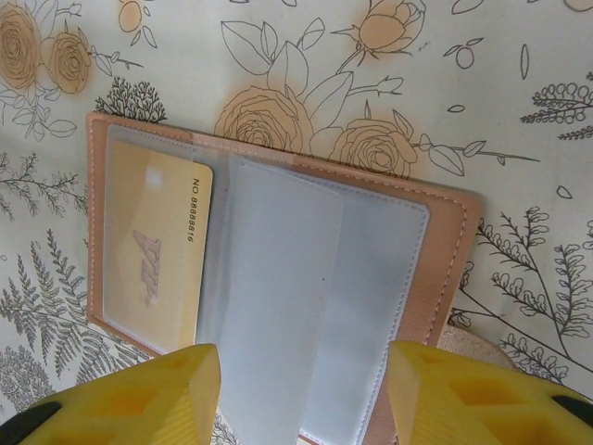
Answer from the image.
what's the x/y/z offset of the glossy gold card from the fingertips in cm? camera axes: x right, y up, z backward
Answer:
(-6.1, 4.7, -5.9)
